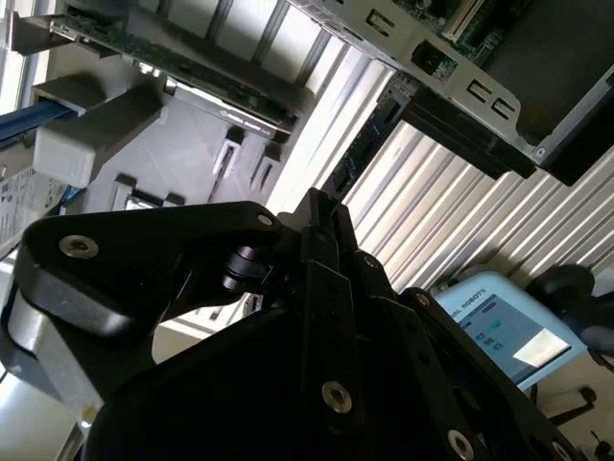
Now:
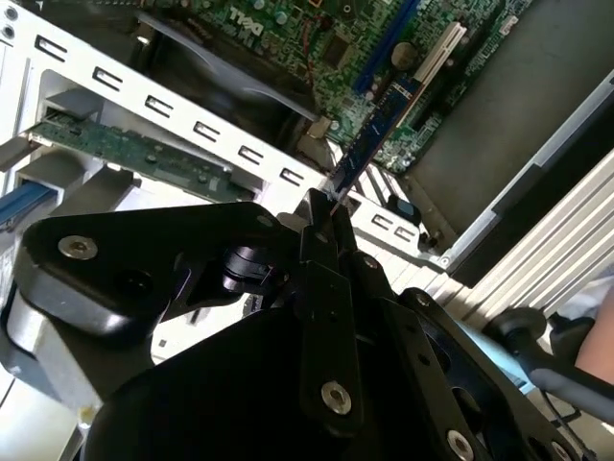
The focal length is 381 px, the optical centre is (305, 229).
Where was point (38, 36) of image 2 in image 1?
out of view
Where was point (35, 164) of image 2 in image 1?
[53, 83]
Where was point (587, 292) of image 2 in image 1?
out of view
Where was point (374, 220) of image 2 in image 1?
[470, 88]
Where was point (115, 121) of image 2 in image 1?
[143, 32]
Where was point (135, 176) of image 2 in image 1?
[169, 82]
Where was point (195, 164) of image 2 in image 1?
[230, 82]
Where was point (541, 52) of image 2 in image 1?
out of view
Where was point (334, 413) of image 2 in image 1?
on the gripper
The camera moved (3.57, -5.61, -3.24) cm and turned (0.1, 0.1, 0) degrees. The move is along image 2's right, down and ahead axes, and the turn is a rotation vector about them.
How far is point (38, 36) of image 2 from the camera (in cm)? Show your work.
In image 1: out of view, so can't triangulate
Depth ~ 14.7 cm
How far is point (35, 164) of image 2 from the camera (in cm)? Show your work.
In image 1: (53, 83)
Lens distortion: small
Corrected for the turn = (53, 83) rotated by (-0.1, -0.1, 0) degrees = (52, 84)
Parallax in y = 84 - 164 = -80 px
Pixels from centre = 84 - 229 = -145 px
Depth = (focal length * move down - pixels from centre * move ahead) / parallax = (381 * (-5.61) - (-145) * (-3.24)) / (-80) = (-2137.41 - 469.8) / (-80) = -2607.21 / (-80) = 32.6 cm
